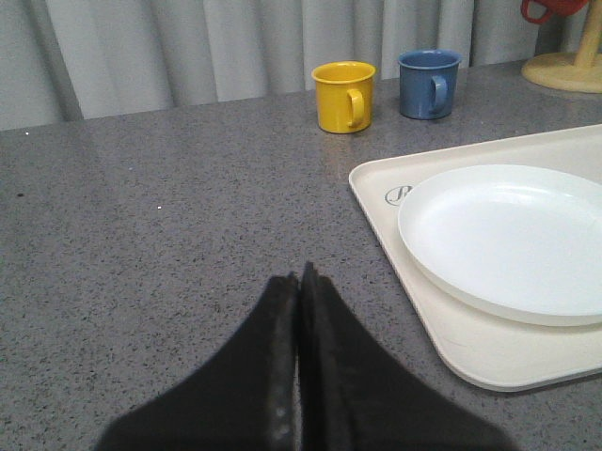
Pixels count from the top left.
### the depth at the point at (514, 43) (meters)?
It's roughly 0.743 m from the lens.

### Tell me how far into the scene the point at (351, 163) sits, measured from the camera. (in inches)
19.8 in.

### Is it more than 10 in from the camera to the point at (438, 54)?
Yes.

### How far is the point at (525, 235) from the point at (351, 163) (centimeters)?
That's roughly 19.4 cm.

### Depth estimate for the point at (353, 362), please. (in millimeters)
It's roughly 76 mm from the lens.

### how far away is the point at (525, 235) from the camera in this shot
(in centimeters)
The point at (525, 235) sits about 36.8 cm away.

